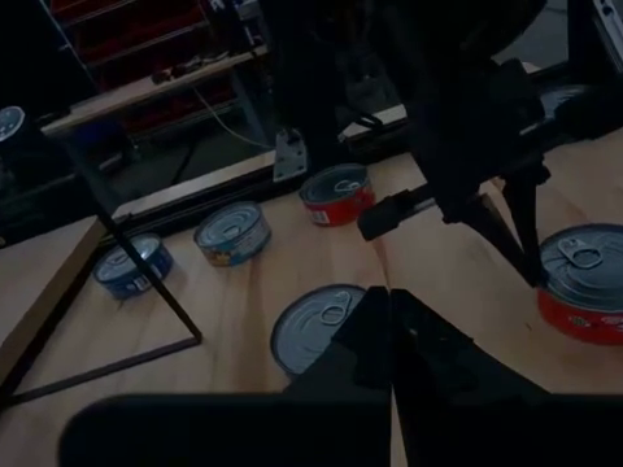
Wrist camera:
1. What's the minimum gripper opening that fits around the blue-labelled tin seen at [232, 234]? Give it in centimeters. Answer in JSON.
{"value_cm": 7.7}
